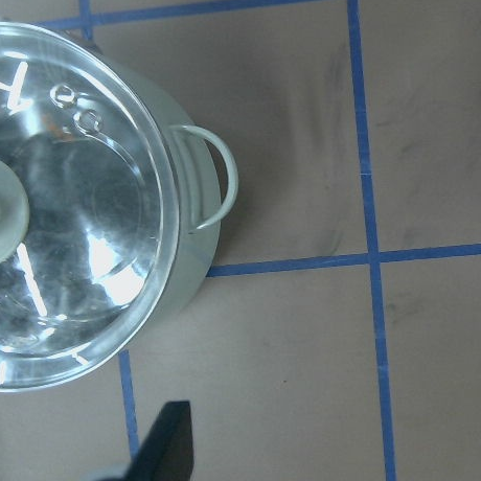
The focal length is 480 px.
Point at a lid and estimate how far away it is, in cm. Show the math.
Position in the image: (68, 219)
Edge pixels: (70, 40), (70, 379)
Apparent size = 379 − 40 = 339 px
Actual size ≈ 22.5 cm
Depth = focal length × actual size / apparent size = 480 × 22.5 / 339 = 31.9 cm
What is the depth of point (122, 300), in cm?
33.7
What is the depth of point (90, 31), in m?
0.43
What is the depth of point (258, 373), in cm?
45.3
